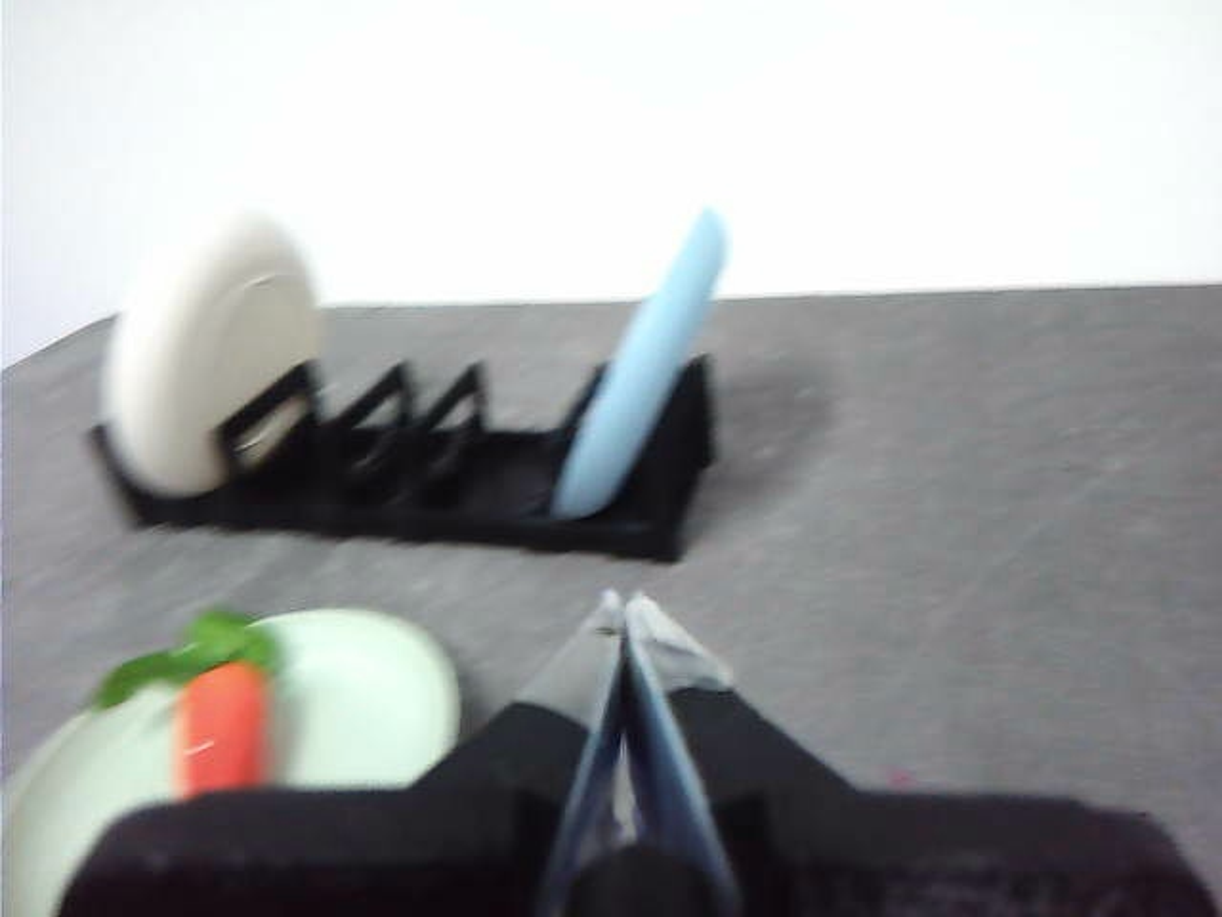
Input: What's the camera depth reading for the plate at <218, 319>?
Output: 513 millimeters
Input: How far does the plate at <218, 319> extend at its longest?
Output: 170 millimeters
